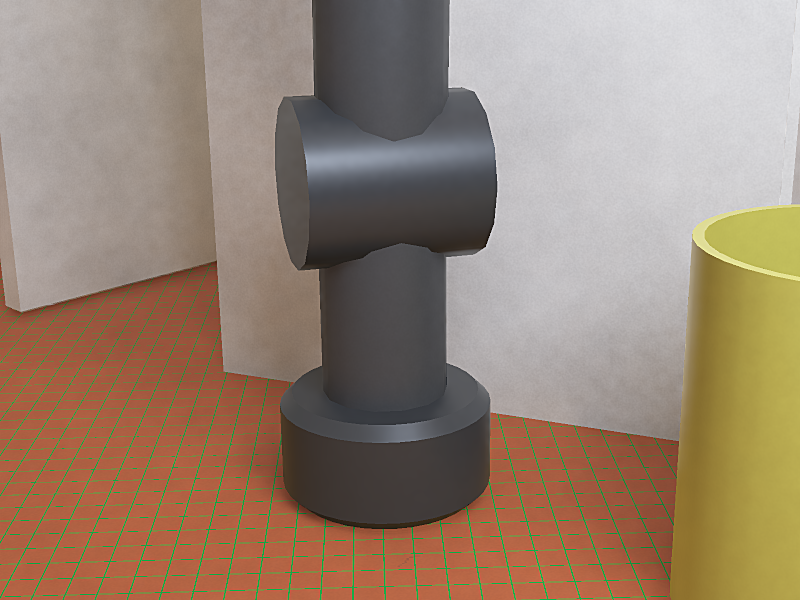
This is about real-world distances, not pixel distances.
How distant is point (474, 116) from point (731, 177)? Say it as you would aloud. Ninety-nine millimetres.
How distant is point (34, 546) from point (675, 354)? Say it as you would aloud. Two hundred twenty-three millimetres.
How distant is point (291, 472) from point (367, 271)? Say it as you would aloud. Seventy-two millimetres.
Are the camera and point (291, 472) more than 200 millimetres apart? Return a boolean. True
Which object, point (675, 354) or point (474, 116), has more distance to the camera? Point (675, 354).
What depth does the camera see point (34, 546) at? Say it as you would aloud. Three hundred sixty-four millimetres.
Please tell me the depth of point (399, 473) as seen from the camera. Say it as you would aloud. Three hundred sixty-two millimetres.
